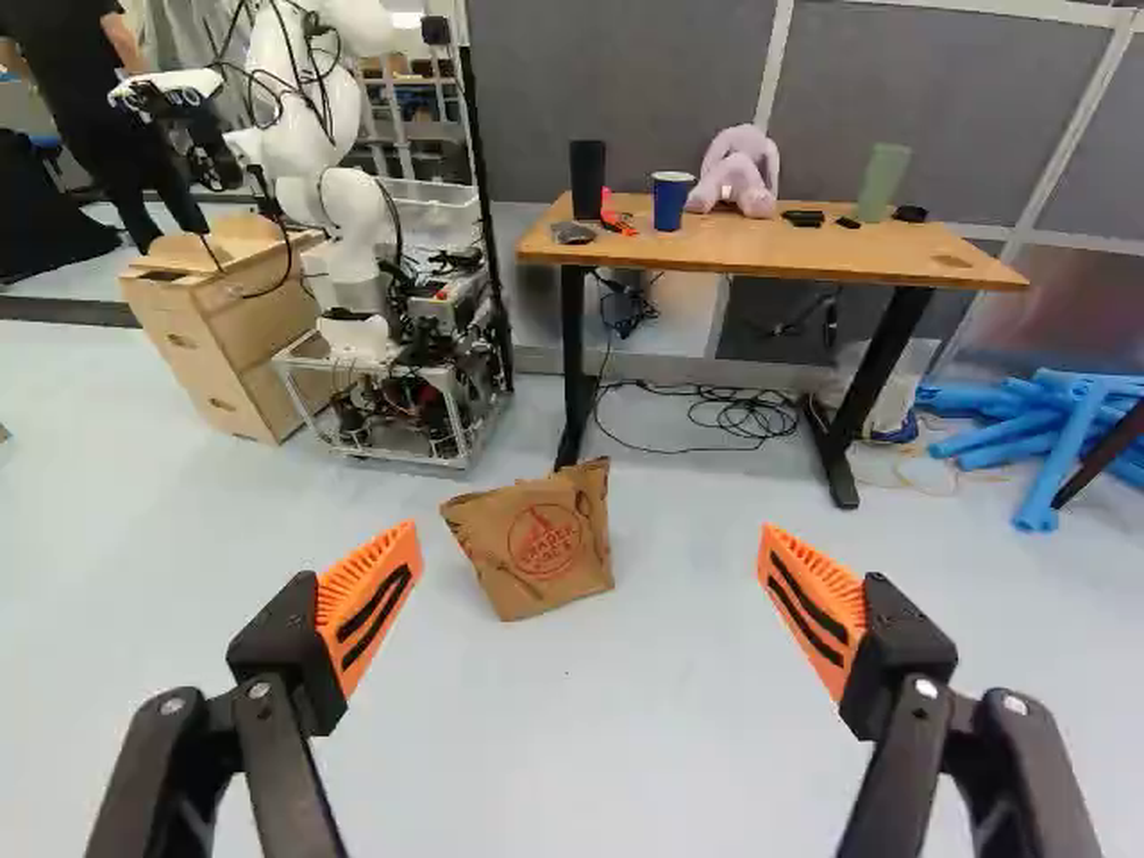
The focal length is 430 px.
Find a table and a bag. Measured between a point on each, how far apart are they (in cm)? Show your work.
Table: pixel (803, 261), depth ≈ 87.1 cm
Bag: pixel (540, 546), depth ≈ 97.5 cm
Gap in the image plane ≈ 81.7 cm
Depth gap = 97.5 - 87.1 = 10.4 cm
Distance = √(gap in the image plane² + depth gap²) = √(81.7² + 10.4²) = 82.4 cm
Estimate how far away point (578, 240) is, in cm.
94.5
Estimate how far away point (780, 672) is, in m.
0.923
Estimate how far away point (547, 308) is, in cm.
163.2
